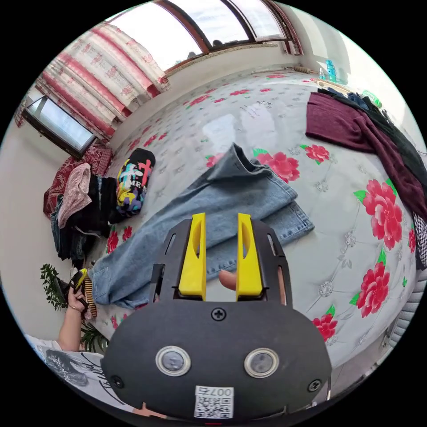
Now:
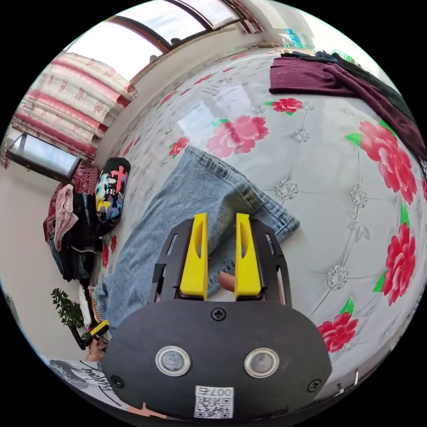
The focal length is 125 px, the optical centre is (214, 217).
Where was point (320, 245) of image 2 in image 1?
[319, 267]
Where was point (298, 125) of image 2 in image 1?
[322, 175]
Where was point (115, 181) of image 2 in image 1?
[142, 174]
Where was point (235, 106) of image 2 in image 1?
[271, 138]
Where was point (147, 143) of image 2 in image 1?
[177, 144]
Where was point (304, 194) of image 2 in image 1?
[315, 232]
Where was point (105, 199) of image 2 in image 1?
[131, 190]
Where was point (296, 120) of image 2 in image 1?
[322, 170]
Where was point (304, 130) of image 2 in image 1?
[325, 181]
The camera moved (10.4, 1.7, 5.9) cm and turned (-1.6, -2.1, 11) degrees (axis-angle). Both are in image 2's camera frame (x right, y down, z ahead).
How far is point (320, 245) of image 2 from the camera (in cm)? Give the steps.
Same point in image 1: (319, 267)
Lens distortion: too large to triangulate
Estimated depth ≈ 13.7 cm
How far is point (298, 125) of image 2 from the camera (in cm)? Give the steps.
Same point in image 1: (322, 175)
Lens distortion: too large to triangulate
Estimated depth ≈ 19.1 cm
